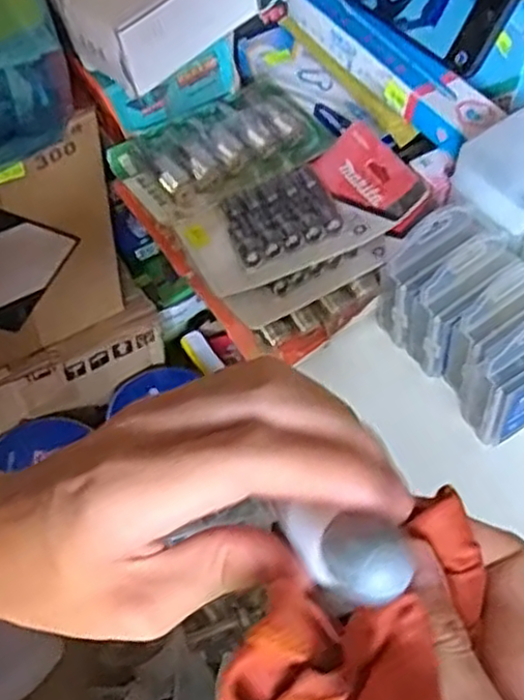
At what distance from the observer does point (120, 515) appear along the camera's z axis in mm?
201

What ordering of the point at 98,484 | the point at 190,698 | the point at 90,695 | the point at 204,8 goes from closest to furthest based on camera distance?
the point at 98,484 < the point at 204,8 < the point at 190,698 < the point at 90,695

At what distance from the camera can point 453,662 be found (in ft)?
0.607

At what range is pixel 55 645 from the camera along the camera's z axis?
68.9 cm

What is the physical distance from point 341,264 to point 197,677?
0.345 meters

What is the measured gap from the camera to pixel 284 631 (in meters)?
0.192

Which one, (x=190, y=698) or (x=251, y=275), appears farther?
(x=190, y=698)

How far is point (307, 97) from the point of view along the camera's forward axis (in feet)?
1.916

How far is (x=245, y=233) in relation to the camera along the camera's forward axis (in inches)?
18.59

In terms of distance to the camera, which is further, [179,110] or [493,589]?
[179,110]

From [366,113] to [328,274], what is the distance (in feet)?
0.523

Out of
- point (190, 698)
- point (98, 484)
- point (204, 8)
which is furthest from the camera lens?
point (190, 698)

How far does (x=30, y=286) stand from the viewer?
0.612 m

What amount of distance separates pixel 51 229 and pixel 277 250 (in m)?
0.209

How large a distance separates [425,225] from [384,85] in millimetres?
126

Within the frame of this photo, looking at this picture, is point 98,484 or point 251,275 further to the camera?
point 251,275

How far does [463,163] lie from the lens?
0.482 m

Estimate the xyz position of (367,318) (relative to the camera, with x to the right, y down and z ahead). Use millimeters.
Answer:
(72, -20, 516)

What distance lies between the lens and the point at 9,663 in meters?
0.659

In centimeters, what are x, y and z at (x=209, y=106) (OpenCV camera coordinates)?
(-3.7, -17.0, 56.4)

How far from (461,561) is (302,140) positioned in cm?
37.4

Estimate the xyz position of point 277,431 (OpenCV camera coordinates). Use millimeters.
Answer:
(4, 22, 199)

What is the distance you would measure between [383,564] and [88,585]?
3.62 inches
